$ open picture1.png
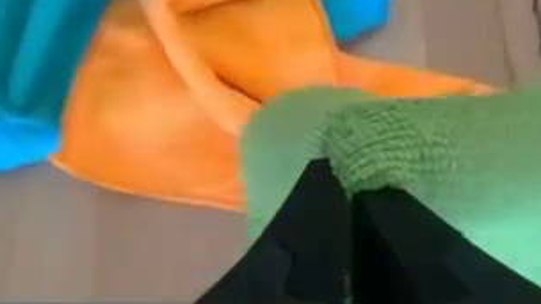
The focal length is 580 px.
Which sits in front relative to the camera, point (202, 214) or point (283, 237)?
point (283, 237)
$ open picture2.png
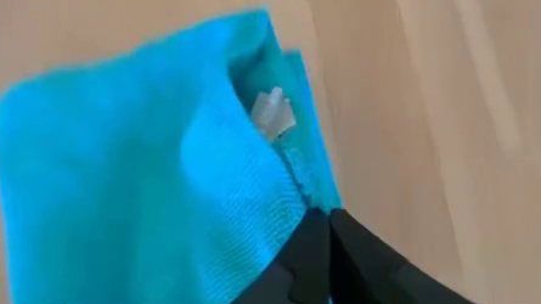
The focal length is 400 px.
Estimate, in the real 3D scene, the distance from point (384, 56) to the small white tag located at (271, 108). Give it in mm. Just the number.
91
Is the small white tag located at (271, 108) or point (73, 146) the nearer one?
small white tag located at (271, 108)
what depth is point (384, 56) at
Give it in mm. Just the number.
209
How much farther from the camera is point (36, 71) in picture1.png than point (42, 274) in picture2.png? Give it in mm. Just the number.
169
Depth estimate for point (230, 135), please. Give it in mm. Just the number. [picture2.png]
147
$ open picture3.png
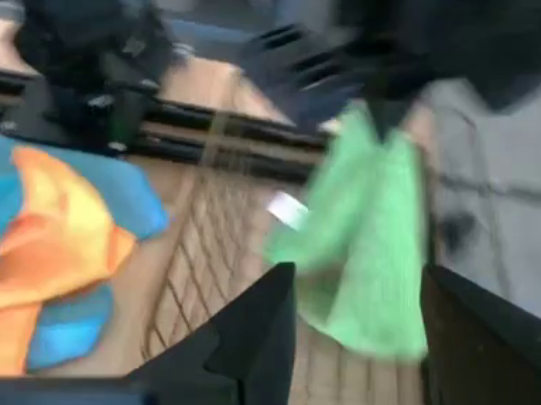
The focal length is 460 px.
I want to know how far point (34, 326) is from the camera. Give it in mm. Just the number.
351
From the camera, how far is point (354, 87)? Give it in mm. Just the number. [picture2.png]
203
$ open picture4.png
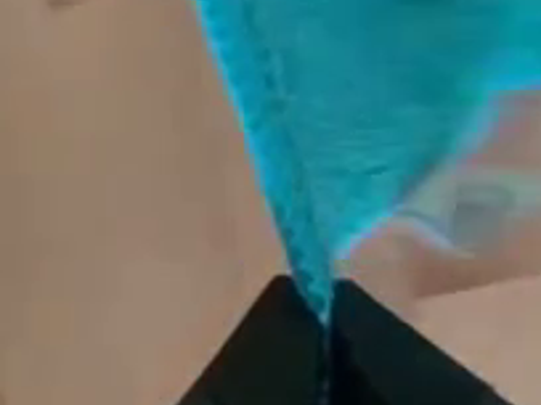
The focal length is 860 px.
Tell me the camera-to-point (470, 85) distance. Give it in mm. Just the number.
218
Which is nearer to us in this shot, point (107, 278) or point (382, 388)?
point (382, 388)
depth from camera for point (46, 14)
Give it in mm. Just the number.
280
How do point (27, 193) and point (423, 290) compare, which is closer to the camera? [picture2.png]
point (423, 290)
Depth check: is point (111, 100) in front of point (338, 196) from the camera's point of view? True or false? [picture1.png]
False
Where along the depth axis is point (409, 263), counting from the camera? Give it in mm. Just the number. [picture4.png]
240
